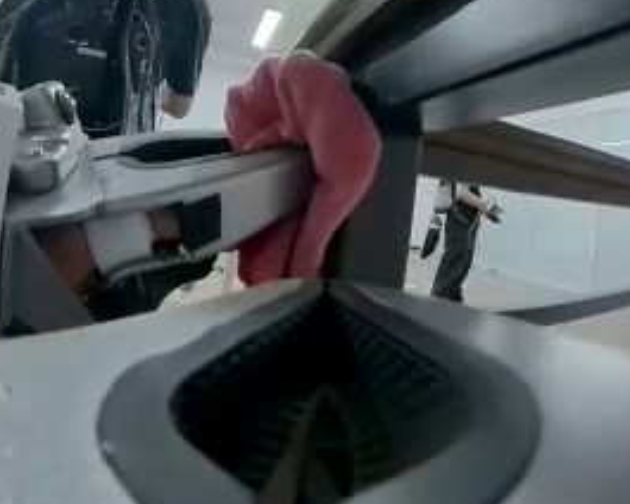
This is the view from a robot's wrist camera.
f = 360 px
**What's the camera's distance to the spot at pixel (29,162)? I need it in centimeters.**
11 cm

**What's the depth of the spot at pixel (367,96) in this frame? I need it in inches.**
6 in

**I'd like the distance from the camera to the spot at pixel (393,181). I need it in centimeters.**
17 cm

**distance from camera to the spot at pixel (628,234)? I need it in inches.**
129 in

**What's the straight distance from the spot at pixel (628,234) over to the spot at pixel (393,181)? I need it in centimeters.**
457 cm

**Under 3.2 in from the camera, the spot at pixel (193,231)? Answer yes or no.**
no

